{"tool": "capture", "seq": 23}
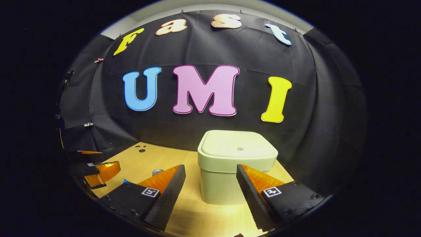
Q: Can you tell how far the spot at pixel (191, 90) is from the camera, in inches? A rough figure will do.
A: roughly 21 inches
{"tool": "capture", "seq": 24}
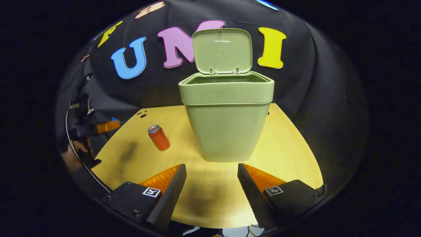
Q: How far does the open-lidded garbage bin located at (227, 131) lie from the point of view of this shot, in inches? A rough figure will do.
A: roughly 10 inches
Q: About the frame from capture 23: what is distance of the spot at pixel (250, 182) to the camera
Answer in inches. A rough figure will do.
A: roughly 3 inches
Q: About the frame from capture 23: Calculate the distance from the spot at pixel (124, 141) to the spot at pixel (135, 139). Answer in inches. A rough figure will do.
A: roughly 6 inches
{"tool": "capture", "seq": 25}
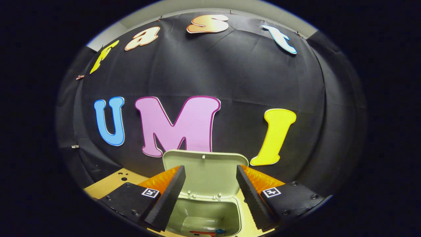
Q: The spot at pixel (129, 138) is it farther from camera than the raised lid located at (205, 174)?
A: yes
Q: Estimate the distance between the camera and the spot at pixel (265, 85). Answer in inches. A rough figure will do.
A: roughly 13 inches
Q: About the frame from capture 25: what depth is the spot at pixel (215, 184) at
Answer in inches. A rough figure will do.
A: roughly 8 inches
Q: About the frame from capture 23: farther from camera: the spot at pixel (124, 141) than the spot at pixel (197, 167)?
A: yes
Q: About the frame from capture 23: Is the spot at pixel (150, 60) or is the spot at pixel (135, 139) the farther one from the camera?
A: the spot at pixel (135, 139)
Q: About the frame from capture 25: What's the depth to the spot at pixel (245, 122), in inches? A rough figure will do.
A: roughly 14 inches
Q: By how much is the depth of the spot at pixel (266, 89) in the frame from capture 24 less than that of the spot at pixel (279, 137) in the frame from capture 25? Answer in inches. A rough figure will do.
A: 8 inches
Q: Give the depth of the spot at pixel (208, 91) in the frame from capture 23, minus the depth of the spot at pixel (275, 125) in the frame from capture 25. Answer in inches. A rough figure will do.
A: 7 inches
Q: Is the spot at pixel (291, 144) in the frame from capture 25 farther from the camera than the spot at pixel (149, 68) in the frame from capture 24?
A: no
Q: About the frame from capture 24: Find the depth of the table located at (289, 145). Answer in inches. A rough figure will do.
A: roughly 14 inches
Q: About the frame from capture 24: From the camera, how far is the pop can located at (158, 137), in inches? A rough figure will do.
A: roughly 15 inches
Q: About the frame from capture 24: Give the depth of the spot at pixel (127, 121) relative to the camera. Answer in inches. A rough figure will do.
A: roughly 27 inches
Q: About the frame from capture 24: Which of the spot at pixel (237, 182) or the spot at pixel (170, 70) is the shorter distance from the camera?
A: the spot at pixel (237, 182)
